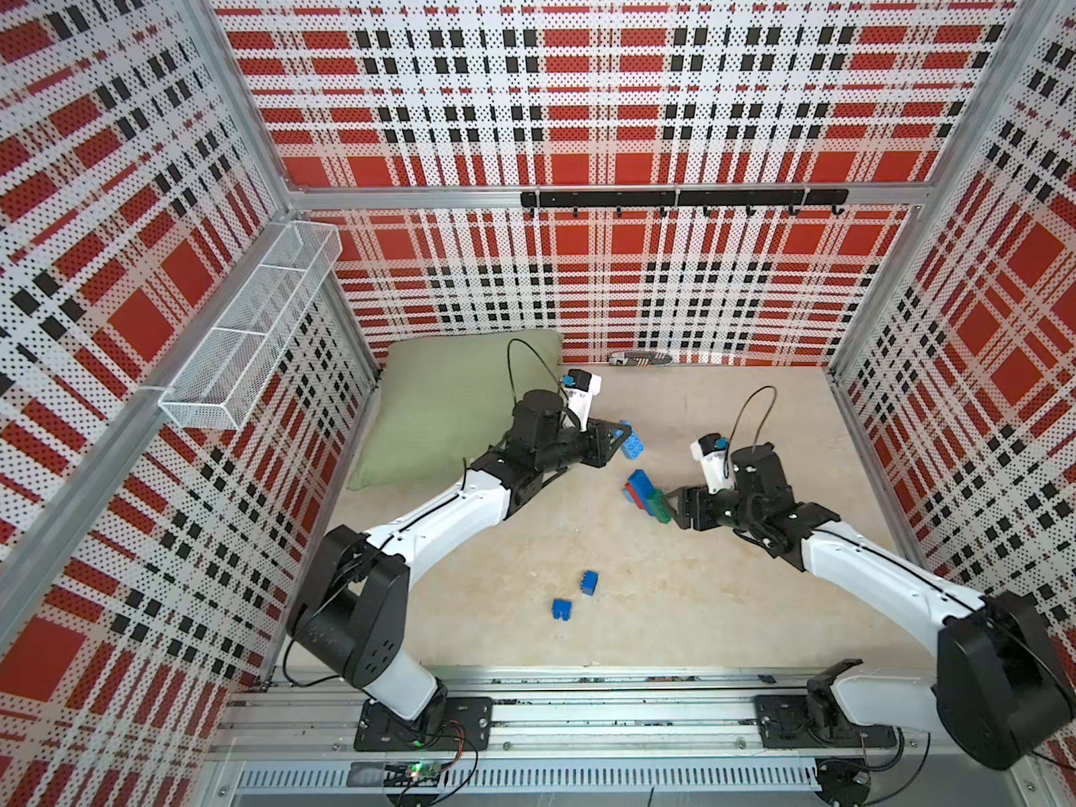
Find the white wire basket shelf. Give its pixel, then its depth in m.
(221, 377), 0.706 m
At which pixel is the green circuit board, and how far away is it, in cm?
(398, 773), 73.1 cm
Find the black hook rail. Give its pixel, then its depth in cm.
(530, 199), 89.5 cm
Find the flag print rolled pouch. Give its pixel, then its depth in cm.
(621, 357), 123.2 cm
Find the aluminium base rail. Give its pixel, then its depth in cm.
(554, 738), 74.1 cm
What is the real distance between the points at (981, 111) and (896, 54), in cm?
17.5
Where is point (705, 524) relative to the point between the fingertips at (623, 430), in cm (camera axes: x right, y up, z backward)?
12.2, -14.4, 6.4
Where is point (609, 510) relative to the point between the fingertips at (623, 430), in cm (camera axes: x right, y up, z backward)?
-1.6, -16.6, -16.2
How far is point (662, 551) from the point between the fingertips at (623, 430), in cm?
26.7
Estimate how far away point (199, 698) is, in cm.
71.5
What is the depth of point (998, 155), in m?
0.798
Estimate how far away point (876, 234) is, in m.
1.005
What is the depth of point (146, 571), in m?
0.634
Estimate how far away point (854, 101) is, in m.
0.810
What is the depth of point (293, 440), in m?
0.959
